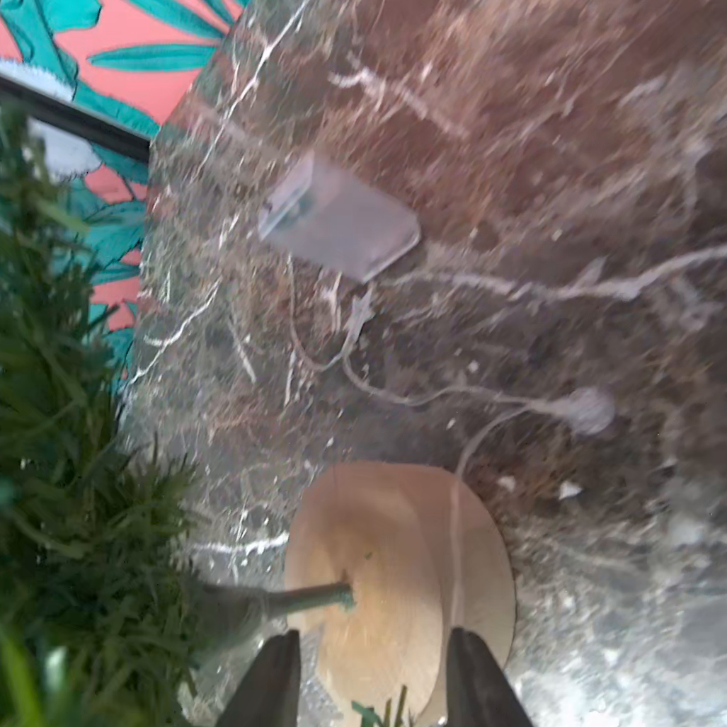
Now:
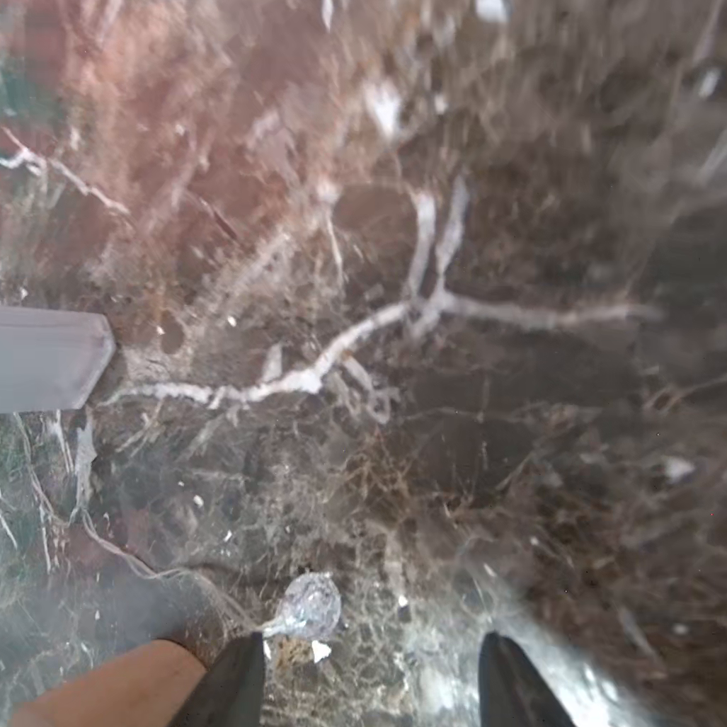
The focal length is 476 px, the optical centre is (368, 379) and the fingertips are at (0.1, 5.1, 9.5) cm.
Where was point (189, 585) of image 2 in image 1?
[441, 428]
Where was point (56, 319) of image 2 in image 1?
[391, 207]
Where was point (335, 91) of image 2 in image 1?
out of view
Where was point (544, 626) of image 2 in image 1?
out of view
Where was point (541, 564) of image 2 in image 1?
out of view
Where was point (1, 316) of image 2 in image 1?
[362, 192]
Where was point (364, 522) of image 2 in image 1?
[649, 401]
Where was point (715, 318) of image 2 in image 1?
out of view
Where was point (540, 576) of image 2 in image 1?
out of view
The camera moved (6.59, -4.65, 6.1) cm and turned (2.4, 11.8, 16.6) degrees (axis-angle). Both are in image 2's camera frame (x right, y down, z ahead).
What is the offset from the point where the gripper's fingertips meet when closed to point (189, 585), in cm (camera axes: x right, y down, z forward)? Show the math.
Match in image 1: (441, 428)
Lens distortion: small
With the camera's turn undone = (441, 428) rotated by (-2.4, -11.8, -16.6) degrees = (358, 439)
Parallax in x = 358 - 189 = 169 px
Pixels from centre = 358 - 368 = -10 px
Depth = (focal length · move right - pixels from centre · move ahead) / parallax = (476 · 6.59 - (-10) · 6.1) / 169 = (3136.84 - (-61)) / 169 = 3197.84 / 169 = 18.9 cm
Right of the camera ≈ -7.1 cm
Down from the camera ≈ 7.6 cm
From the fingertips = (right, down, depth) - fingertips = (-7.1, 7.6, 18.9) - (0.1, 5.1, 9.5) = (-7.2, 2.5, 9.4) cm
Between the fingers? no
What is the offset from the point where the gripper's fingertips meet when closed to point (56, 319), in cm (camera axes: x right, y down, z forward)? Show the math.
Match in image 1: (391, 207)
Lens distortion: small
With the camera's turn undone = (391, 207) rotated by (-2.4, -11.8, -16.6) degrees = (246, 240)
Parallax in x = 246 - 56 = 190 px
Pixels from centre = 246 - 368 = -122 px
Depth = (focal length · move right - pixels from centre · move ahead) / parallax = (476 · 6.59 - (-122) · 6.1) / 190 = (3136.84 - (-744.2)) / 190 = 3881.04 / 190 = 20.4 cm
Right of the camera ≈ -13.4 cm
Down from the camera ≈ -2.4 cm
From the fingertips = (right, down, depth) - fingertips = (-13.4, -2.4, 20.4) - (0.1, 5.1, 9.5) = (-13.5, -7.5, 10.9) cm
Between the fingers? no
